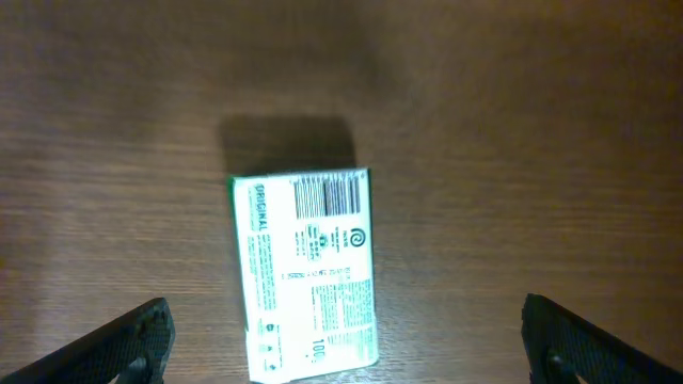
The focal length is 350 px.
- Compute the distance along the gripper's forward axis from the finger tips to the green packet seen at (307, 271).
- Close to 4.2 centimeters.
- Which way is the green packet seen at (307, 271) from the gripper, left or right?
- Left for the green packet seen at (307, 271).
